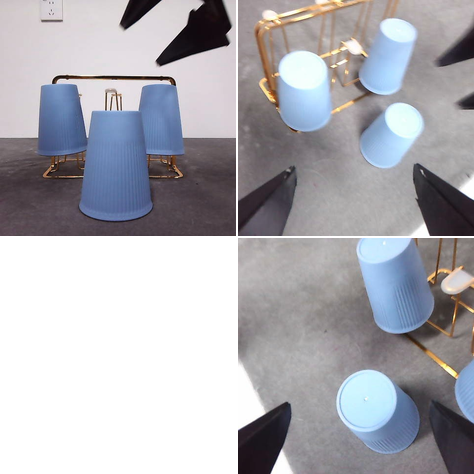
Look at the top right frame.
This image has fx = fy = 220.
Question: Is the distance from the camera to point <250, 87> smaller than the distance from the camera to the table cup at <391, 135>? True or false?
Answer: false

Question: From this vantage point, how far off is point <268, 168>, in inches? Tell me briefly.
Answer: In camera coordinates, point <268, 168> has a depth of 13.9 in.

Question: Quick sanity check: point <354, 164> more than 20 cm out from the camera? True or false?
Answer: true

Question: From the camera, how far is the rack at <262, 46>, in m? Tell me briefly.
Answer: The rack at <262, 46> has a depth from the camera of 0.281 m.

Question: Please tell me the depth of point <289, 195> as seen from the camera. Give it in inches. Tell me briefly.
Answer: The z-distance from the camera to point <289, 195> is 4.4 in.

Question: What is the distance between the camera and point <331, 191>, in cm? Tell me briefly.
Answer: The distance between the lens and point <331, 191> is 35.7 cm.

